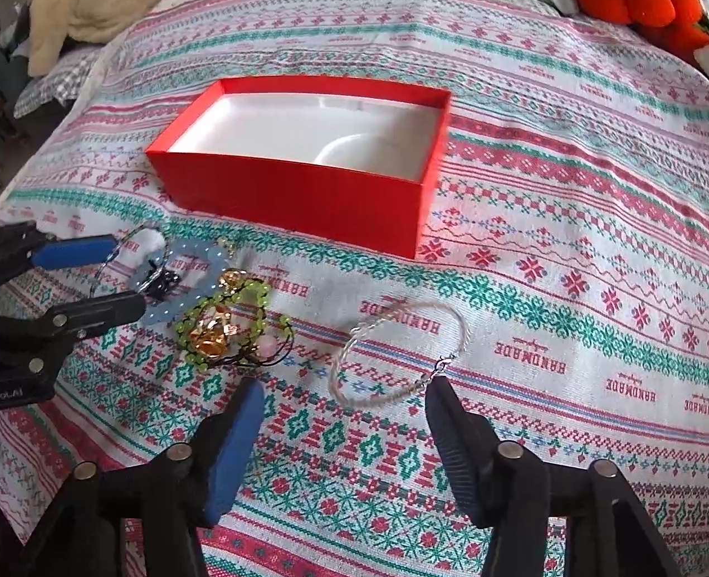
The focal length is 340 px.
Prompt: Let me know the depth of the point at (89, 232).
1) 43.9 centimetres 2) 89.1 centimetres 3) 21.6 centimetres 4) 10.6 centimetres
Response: 3

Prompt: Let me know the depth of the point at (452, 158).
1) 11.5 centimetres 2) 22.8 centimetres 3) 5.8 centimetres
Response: 2

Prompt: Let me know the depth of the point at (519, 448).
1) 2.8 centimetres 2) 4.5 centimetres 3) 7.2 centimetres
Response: 3

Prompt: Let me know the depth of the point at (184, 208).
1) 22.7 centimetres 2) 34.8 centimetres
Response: 1

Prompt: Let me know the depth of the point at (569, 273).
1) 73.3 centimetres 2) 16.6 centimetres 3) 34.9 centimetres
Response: 2

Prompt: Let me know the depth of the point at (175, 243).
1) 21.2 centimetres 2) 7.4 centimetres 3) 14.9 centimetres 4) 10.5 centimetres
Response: 1

